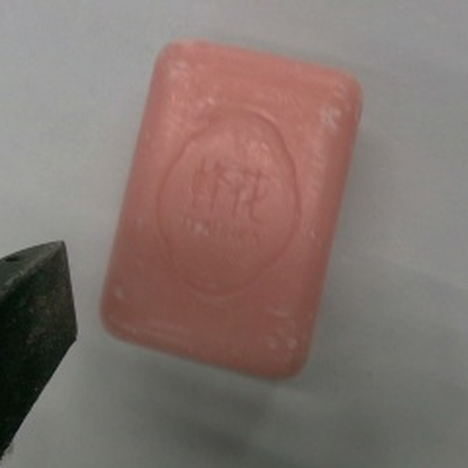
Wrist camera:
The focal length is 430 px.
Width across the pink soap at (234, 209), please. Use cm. Approximately 4.9 cm
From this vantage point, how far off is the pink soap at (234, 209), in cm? Approximately 9.7 cm
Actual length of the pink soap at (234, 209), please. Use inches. Approximately 2.8 in
